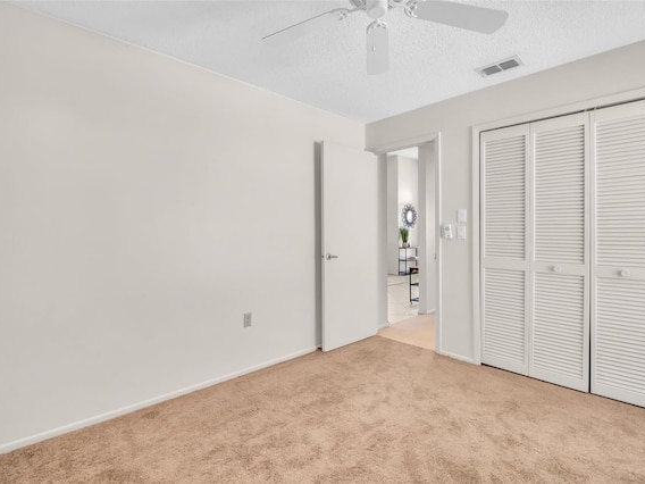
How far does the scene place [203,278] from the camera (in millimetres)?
2616

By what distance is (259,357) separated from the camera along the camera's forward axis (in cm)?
297

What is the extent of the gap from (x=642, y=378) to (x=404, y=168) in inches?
258

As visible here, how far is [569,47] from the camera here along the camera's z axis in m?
2.30

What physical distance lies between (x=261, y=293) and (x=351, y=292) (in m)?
1.04

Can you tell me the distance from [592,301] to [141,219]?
322cm

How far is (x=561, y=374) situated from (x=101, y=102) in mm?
3744

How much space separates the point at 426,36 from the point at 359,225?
1901mm

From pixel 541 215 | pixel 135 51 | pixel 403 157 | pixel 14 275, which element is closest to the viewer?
pixel 14 275

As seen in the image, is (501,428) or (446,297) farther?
(446,297)

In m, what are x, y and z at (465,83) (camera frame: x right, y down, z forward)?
(1.19, -1.33, 2.87)

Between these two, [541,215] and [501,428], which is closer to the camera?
[501,428]

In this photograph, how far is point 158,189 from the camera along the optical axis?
2.39 meters

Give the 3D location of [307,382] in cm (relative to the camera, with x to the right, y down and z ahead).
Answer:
(-12, 111, 270)

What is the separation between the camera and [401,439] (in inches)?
76.5

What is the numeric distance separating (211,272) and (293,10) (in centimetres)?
184

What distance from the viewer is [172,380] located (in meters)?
2.46

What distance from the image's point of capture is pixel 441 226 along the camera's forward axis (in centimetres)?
326

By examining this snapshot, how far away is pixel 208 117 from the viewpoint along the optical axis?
104 inches

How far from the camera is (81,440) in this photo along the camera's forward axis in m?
1.96

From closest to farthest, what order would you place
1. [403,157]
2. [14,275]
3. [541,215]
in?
[14,275], [541,215], [403,157]

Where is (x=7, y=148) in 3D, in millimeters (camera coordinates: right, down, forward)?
(-1710, -508, 1847)

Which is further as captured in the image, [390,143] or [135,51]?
[390,143]
